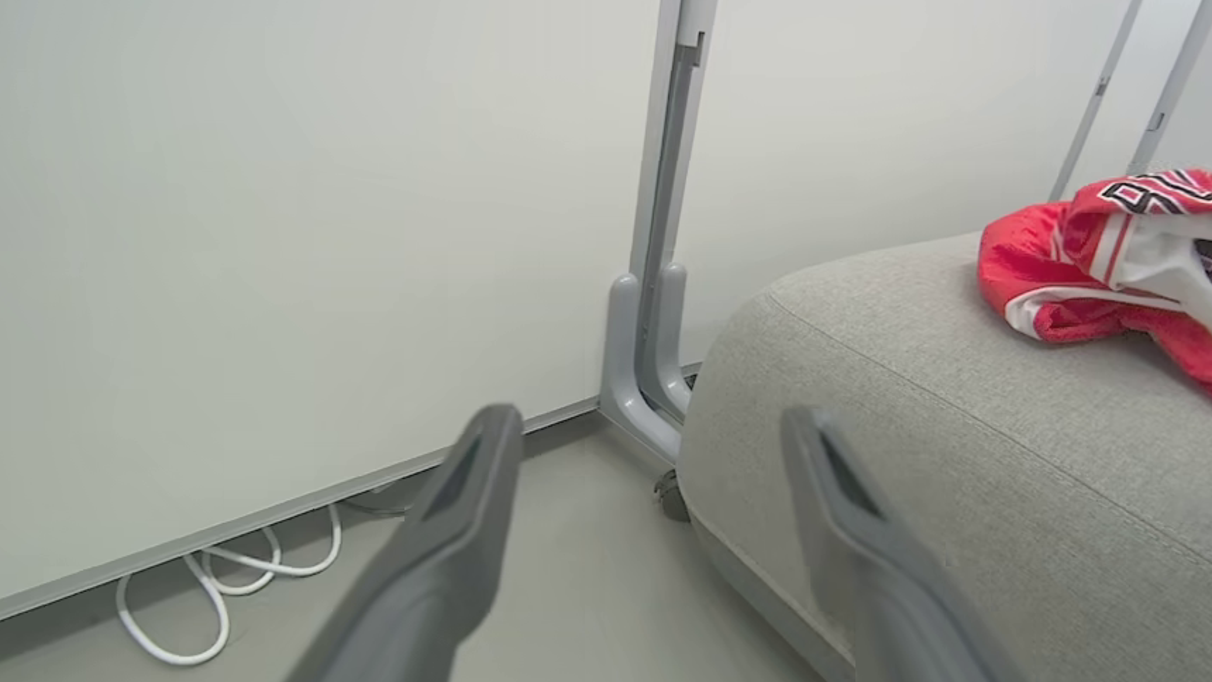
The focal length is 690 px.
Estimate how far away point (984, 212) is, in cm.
133.8
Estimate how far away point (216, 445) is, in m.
0.57
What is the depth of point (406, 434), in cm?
70.0
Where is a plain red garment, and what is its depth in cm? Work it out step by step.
Position in the image: (1147, 258)
Opposite edges: (1139, 329), (1200, 169)
Apparent span = sqrt((1200 - 1139)**2 + (329 - 169)**2) = 171 px
Real span ~ 10.8 cm
Depth = focal length * real span / apparent span = 690 * 10.8 / 171 = 43.6 cm
